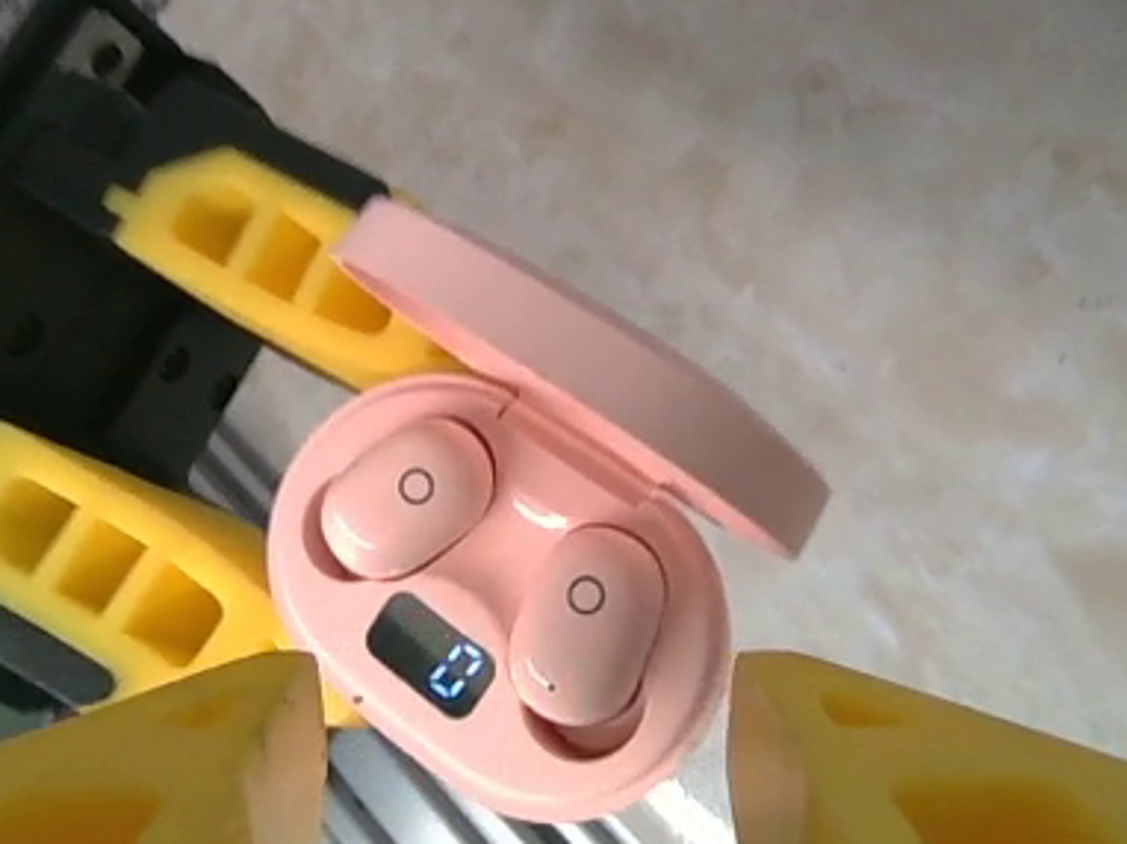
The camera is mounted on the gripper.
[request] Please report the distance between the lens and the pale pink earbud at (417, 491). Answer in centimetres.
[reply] 13.4 centimetres.
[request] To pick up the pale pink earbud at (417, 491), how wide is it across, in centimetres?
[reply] 1.4 centimetres.
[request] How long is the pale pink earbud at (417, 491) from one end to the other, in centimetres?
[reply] 2.1 centimetres.
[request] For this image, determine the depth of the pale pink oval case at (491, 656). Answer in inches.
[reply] 5.1 inches.
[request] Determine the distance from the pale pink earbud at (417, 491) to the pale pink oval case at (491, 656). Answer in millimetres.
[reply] 20 millimetres.
